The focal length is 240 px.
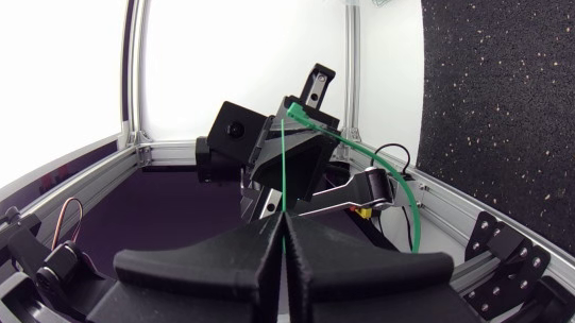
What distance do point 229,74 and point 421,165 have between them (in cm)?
62.7

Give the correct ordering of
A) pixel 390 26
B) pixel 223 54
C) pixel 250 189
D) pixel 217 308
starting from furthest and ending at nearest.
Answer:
pixel 223 54 > pixel 390 26 > pixel 250 189 > pixel 217 308

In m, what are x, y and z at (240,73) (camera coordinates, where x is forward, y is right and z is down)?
(0.746, -0.154, -0.287)

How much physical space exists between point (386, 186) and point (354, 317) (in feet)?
1.528

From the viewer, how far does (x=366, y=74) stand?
730 mm

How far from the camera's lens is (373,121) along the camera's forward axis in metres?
0.714

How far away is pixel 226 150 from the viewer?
21.4cm

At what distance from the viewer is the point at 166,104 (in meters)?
0.724

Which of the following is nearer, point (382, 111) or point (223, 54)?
point (382, 111)

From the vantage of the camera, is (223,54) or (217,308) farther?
(223,54)

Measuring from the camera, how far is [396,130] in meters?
0.593

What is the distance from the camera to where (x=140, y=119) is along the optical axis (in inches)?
28.20

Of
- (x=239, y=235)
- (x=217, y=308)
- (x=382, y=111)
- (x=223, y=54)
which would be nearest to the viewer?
(x=217, y=308)

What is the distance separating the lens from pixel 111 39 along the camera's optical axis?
514mm

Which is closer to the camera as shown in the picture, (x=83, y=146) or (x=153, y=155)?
(x=83, y=146)

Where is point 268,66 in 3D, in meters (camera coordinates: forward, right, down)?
(0.755, -0.063, -0.314)

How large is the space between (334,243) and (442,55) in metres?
0.492

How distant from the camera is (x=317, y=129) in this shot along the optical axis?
11.6 cm

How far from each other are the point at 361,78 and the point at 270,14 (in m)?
0.381

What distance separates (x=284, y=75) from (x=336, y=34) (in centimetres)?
24.8

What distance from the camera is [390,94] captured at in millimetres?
605

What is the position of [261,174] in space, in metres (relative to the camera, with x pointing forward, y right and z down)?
(0.174, -0.018, 0.010)

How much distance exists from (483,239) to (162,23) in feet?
3.322
